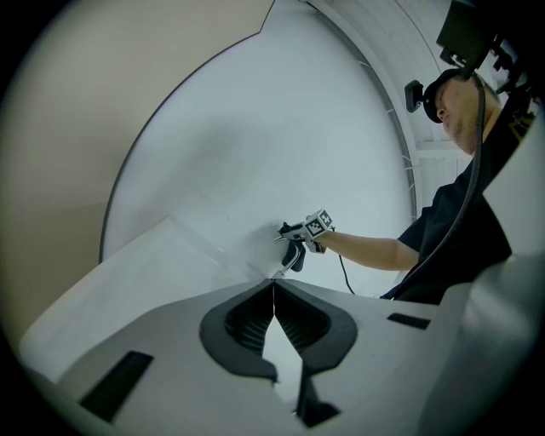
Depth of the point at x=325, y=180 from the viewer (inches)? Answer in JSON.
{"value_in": 25.2}

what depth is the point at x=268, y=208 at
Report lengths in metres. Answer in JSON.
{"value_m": 0.550}

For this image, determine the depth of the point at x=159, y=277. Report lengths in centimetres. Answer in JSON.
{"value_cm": 33.8}

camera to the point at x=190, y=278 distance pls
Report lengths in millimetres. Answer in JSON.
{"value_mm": 390}

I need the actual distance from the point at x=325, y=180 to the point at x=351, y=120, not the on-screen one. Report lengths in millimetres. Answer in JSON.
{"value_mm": 508}

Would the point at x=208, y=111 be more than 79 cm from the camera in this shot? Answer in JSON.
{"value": false}

